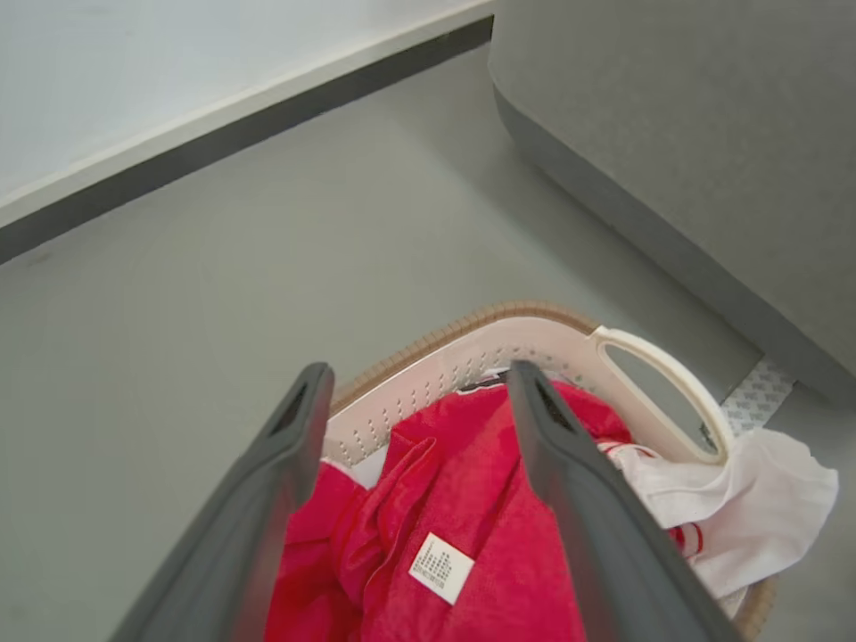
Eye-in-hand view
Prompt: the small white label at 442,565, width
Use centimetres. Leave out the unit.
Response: 3.2

